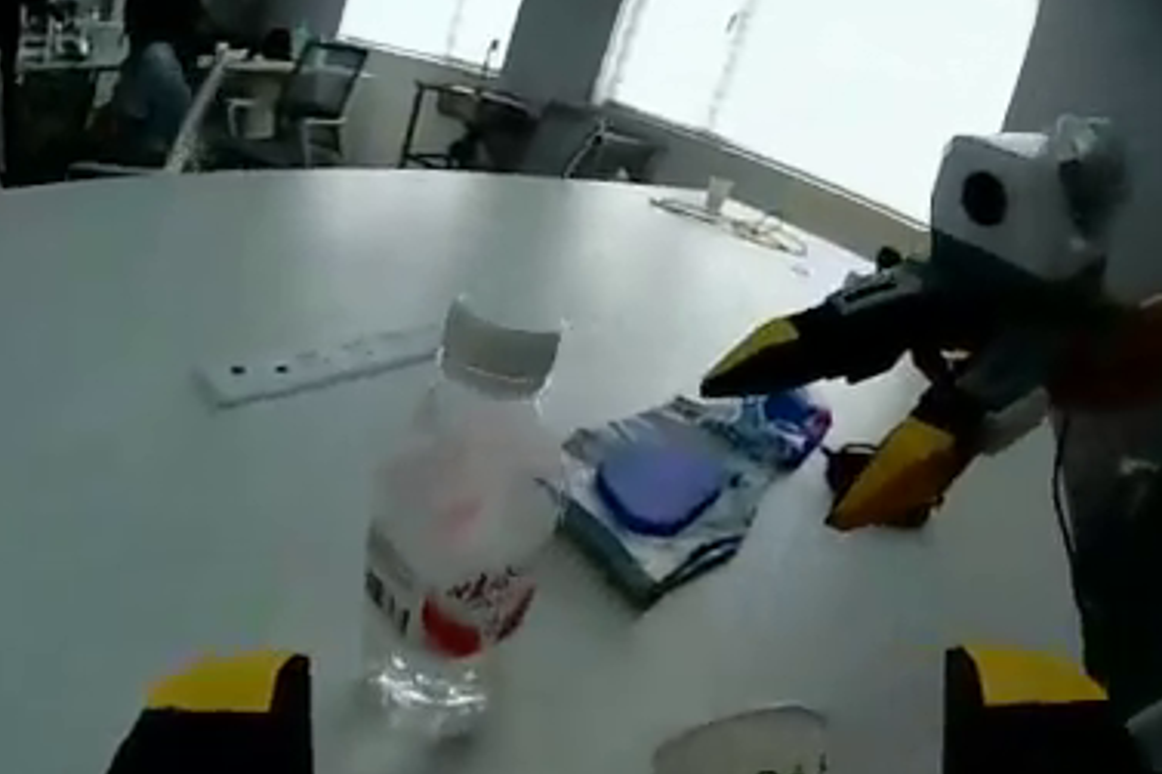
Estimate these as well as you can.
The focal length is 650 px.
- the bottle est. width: 5.5 centimeters
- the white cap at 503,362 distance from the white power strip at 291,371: 32.9 centimeters
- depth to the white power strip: 42.5 centimeters
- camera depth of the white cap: 17.2 centimeters
